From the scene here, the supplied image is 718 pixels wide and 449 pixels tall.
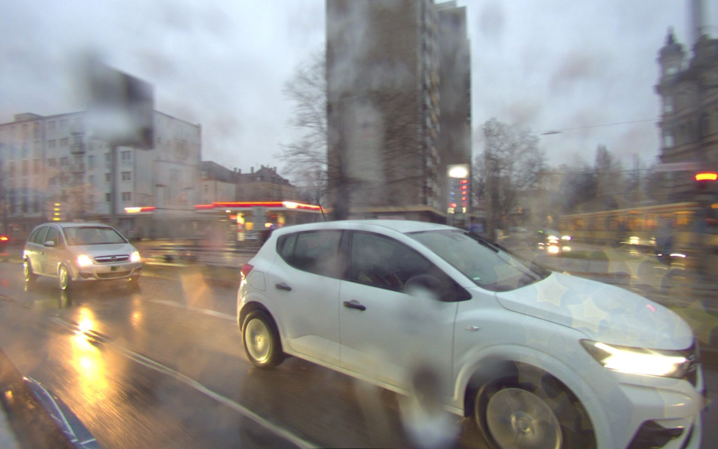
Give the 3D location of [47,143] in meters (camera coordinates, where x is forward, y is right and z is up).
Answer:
(56.62, -46.49, 11.83)

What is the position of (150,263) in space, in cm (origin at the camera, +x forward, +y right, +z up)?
(1394, -758, -146)

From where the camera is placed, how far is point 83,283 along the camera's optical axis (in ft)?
30.7

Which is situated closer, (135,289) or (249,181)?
(135,289)

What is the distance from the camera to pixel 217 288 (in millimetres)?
12928

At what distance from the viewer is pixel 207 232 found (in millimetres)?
13055

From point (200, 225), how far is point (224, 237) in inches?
35.3

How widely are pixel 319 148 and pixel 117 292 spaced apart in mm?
16998

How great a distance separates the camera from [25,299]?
7722 millimetres

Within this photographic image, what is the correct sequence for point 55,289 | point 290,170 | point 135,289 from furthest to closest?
1. point 290,170
2. point 135,289
3. point 55,289

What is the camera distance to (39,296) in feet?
26.5

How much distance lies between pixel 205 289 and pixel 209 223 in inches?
86.3

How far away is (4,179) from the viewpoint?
5972cm

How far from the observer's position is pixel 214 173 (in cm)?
1305

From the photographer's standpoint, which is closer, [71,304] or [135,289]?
[71,304]

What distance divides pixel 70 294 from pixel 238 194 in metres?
5.72

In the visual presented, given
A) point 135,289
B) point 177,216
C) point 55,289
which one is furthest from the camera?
point 177,216

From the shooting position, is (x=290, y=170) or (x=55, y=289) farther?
(x=290, y=170)

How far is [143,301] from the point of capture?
1192 centimetres

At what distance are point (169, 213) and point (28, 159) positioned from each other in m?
64.3

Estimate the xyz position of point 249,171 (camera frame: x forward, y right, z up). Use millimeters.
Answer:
(13512, -3748, 1833)

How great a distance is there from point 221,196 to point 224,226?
1051mm

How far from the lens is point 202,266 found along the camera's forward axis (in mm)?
12649
